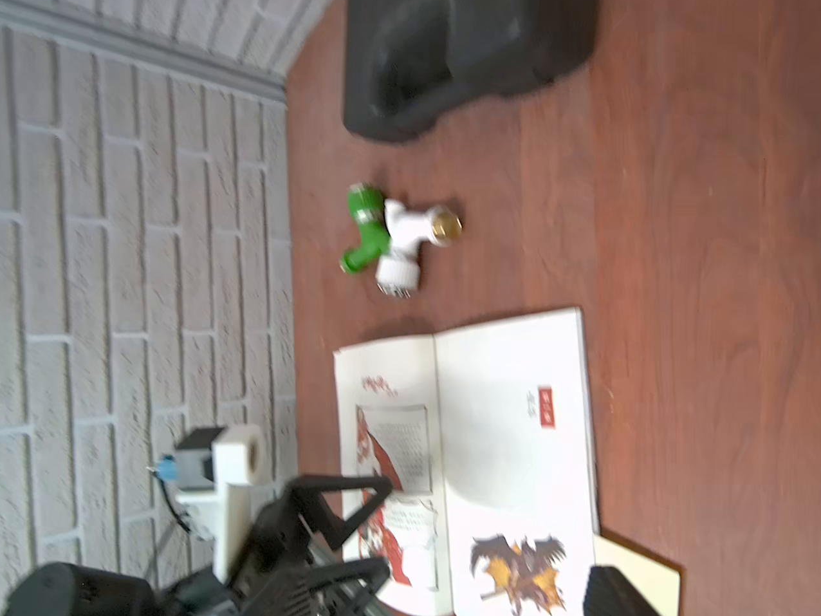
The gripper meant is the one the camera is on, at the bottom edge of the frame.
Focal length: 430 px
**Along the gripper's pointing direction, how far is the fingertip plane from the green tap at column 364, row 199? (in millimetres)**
It's 398 mm.

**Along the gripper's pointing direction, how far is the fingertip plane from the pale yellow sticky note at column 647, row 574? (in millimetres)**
It's 105 mm.

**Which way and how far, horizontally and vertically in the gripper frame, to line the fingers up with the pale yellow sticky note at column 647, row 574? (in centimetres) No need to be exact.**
It's 11 cm to the right and 13 cm down.

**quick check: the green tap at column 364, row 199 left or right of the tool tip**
Left, no doubt.

